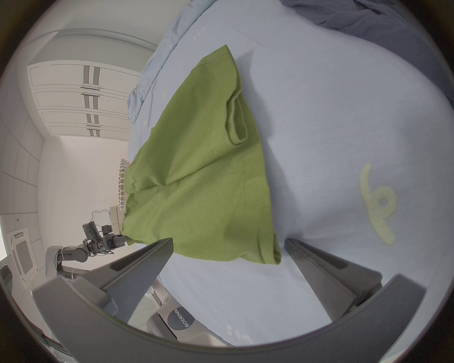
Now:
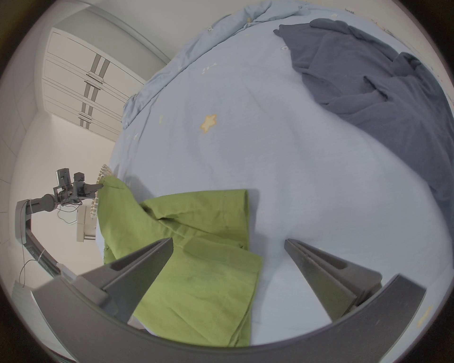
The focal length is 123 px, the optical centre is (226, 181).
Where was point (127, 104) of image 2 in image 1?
[129, 100]
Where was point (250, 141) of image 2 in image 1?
[257, 71]
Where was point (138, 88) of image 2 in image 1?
[136, 81]
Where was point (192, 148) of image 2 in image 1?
hidden
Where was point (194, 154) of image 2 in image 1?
hidden
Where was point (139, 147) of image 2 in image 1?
[150, 129]
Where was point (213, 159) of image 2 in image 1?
hidden
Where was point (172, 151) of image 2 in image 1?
hidden
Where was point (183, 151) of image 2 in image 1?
hidden
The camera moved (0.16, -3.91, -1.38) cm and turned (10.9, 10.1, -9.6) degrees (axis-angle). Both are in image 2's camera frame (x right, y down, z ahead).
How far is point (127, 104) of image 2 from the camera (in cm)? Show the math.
Same point in image 1: (129, 100)
Lens distortion: too large to triangulate
Depth ≈ 77.7 cm
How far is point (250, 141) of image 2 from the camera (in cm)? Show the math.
Same point in image 1: (257, 71)
Lens distortion: too large to triangulate
Depth ≈ 13.1 cm
